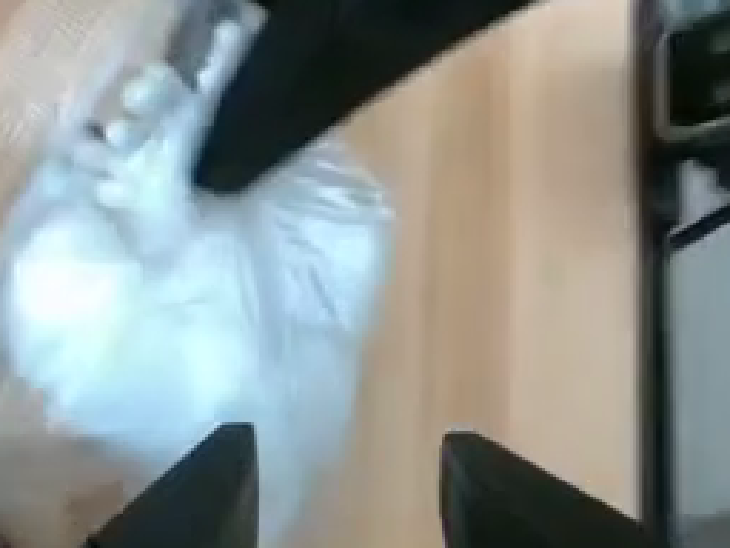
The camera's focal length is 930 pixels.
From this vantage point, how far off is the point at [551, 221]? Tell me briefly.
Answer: It's 29 cm away.
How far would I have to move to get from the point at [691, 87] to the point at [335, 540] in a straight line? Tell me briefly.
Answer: roughly 20 cm
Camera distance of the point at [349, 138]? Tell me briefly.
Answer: About 24 cm from the camera.
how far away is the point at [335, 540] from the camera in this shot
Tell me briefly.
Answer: About 21 cm.
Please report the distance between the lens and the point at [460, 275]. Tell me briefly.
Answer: That's 26 cm.
